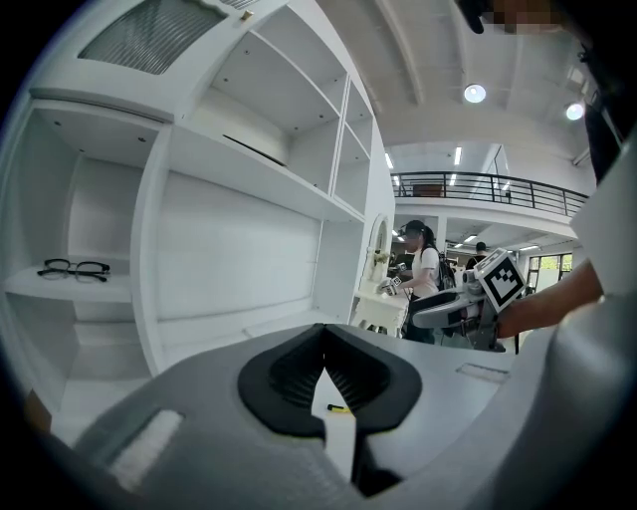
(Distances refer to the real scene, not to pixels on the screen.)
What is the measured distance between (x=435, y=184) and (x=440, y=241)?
1706 millimetres

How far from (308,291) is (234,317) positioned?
0.415 metres

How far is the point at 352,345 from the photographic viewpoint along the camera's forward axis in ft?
0.247

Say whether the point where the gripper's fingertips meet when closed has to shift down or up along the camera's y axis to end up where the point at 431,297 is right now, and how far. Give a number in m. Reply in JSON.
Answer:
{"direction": "down", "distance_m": 0.043}

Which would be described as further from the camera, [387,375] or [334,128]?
[334,128]

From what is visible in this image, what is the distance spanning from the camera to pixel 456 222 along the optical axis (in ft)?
10.752

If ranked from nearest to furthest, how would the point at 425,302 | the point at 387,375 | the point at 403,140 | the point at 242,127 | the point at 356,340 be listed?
1. the point at 387,375
2. the point at 356,340
3. the point at 425,302
4. the point at 242,127
5. the point at 403,140

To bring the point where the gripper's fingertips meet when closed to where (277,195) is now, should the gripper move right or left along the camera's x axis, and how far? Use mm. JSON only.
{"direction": "left", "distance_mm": 153}

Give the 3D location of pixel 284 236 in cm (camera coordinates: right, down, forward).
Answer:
(-16.2, -5.8, 63.7)

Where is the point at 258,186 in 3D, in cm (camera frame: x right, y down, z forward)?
(-18.0, -18.1, 39.2)

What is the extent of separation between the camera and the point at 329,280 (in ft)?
2.513

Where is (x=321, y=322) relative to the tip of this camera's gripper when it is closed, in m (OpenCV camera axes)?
(-0.006, 0.288, 0.561)

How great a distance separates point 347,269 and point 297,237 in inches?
11.23

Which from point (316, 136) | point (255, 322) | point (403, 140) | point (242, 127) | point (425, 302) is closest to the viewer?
point (425, 302)

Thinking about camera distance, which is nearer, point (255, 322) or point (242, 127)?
point (242, 127)

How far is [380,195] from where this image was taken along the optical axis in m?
1.614

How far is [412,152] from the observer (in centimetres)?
374.0

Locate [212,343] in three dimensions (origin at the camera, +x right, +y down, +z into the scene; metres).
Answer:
(-0.355, 0.304, 0.380)

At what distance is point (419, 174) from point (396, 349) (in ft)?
16.970

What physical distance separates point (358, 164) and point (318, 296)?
72.6 cm

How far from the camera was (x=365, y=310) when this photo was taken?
1260 mm

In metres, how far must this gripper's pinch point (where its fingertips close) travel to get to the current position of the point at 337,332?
0.018

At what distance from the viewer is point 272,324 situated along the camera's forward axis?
0.574m

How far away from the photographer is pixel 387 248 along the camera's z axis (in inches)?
79.58

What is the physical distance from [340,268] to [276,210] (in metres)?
0.404

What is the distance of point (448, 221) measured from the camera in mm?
3333

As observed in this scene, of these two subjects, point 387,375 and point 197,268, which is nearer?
point 387,375
